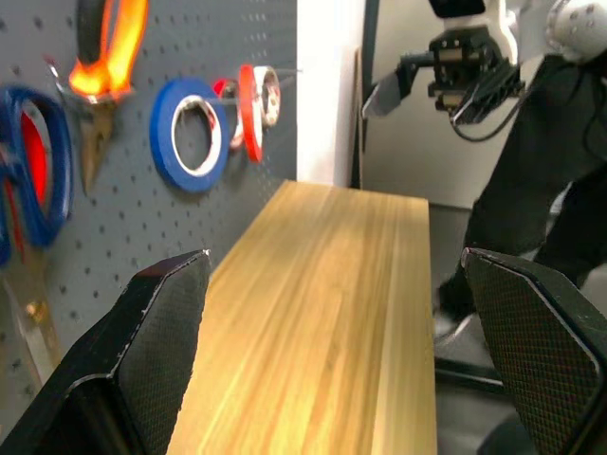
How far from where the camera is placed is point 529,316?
74 millimetres

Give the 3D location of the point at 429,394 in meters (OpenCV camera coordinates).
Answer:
(0.115, 0.148, 0.334)

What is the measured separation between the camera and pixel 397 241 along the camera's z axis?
21.88 inches

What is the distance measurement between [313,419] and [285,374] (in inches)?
2.06

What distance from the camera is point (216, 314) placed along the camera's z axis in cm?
42.0

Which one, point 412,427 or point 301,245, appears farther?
point 301,245

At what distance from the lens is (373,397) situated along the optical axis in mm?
335

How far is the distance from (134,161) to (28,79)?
0.108 meters

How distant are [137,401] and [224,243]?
1.471 ft

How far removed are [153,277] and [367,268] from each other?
43.9cm

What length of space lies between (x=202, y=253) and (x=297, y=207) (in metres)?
0.543

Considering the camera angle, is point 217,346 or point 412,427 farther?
point 217,346

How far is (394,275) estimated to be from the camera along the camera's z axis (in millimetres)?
485

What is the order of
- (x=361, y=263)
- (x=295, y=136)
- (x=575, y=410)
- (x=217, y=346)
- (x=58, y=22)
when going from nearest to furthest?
(x=575, y=410) < (x=58, y=22) < (x=217, y=346) < (x=361, y=263) < (x=295, y=136)

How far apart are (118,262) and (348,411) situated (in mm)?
234

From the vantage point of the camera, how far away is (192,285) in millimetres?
91

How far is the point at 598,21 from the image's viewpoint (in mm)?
304

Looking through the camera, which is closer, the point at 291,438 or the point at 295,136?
the point at 291,438

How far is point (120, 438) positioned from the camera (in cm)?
6.1

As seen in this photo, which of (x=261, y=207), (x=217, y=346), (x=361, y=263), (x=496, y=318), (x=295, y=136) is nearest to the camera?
(x=496, y=318)

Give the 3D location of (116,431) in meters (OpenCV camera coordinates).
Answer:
(-0.030, 0.033, 0.060)

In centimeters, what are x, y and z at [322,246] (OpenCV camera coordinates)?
(3.0, 2.3, 54.1)

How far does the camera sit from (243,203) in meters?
0.549
